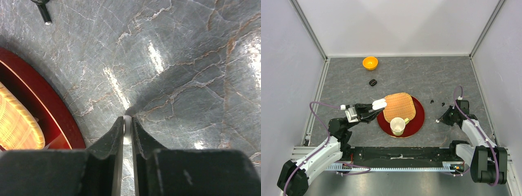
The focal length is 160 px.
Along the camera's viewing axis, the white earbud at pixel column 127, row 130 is 0.15 m out.
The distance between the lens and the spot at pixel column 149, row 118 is 0.15 m.
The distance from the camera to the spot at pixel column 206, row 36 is 0.10 m.
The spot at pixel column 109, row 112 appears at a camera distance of 0.18 m.
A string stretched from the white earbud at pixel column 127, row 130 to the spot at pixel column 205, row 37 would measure 0.10 m.
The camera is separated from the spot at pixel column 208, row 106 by 0.12 m.
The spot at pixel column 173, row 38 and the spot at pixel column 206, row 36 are 0.02 m apart.
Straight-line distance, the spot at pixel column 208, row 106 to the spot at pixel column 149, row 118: 0.05 m.
